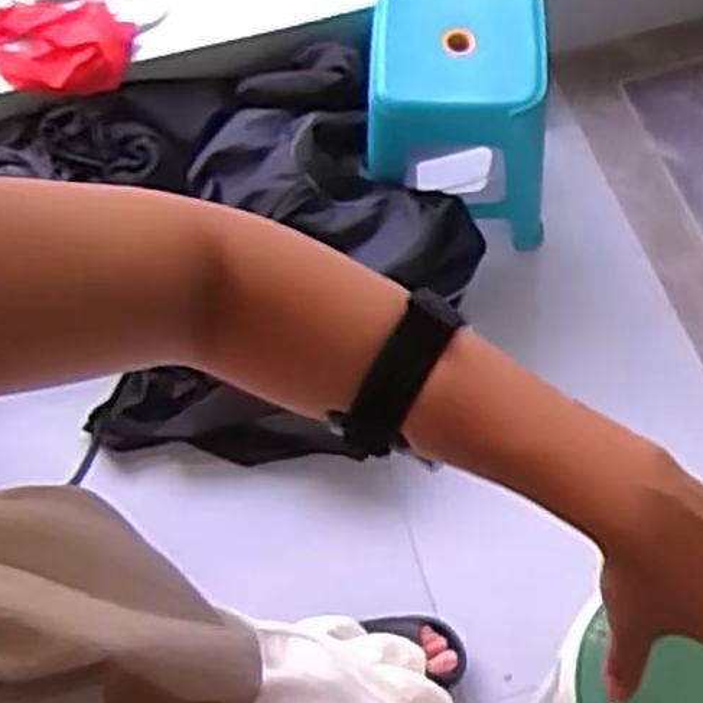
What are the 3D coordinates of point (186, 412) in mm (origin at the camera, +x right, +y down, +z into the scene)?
(-221, 82, 1412)

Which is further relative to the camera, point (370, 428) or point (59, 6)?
point (59, 6)

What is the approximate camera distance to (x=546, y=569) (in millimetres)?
1348

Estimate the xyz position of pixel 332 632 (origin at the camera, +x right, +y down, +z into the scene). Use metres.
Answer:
(-0.015, 0.230, 0.844)

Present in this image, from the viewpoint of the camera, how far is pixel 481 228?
4.966ft

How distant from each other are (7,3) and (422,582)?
1019 millimetres

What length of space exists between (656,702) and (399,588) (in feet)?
2.640

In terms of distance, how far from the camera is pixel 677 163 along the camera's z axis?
1.651 metres

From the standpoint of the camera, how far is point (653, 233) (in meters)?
1.558

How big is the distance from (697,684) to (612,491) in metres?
0.246

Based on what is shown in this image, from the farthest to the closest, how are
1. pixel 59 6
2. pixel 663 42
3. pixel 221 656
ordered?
pixel 663 42, pixel 59 6, pixel 221 656

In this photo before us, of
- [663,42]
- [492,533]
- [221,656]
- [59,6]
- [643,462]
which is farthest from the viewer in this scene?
[663,42]

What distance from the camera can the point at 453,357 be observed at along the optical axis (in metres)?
0.412

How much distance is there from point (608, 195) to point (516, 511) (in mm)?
551

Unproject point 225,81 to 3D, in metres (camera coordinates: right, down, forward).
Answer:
(-0.180, -0.390, 1.499)

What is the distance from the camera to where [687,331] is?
4.955 ft

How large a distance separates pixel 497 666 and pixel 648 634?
3.072 ft

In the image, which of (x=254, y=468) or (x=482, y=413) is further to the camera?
(x=254, y=468)

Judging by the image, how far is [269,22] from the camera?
1.558 metres

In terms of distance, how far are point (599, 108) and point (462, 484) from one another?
71.1 cm

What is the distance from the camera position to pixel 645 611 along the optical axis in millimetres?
434

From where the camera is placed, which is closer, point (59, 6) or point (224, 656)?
point (224, 656)

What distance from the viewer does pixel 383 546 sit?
1.399 metres
